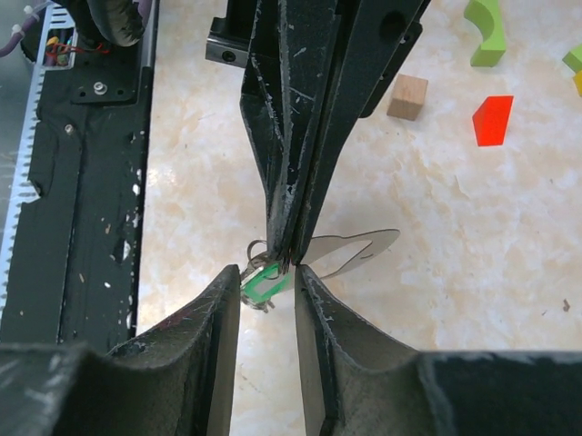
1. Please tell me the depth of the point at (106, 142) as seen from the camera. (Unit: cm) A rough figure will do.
That's 40 cm.
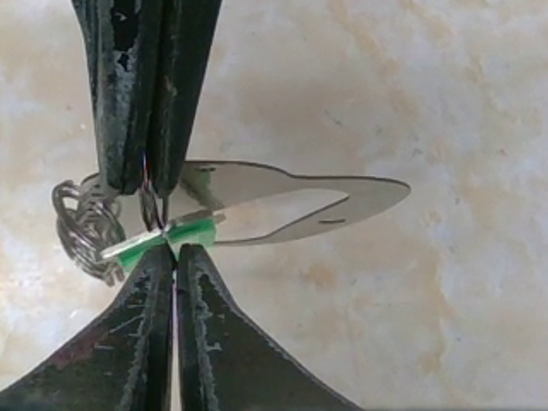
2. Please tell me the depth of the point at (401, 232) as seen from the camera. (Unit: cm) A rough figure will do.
That's 34 cm.
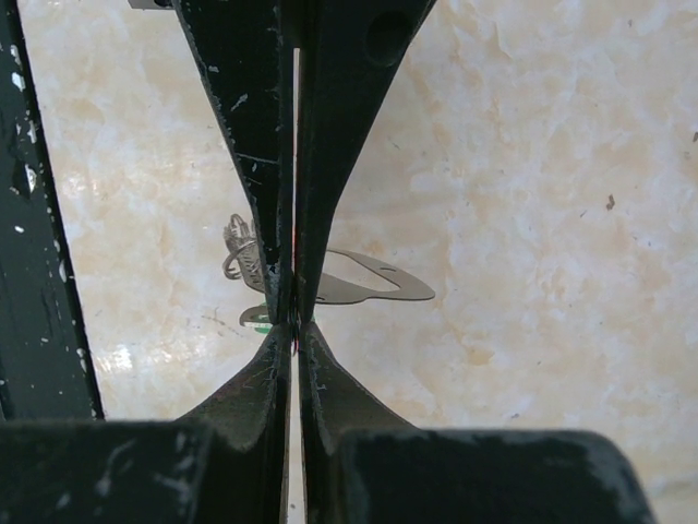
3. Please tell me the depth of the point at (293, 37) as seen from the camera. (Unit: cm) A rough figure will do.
That's 8 cm.
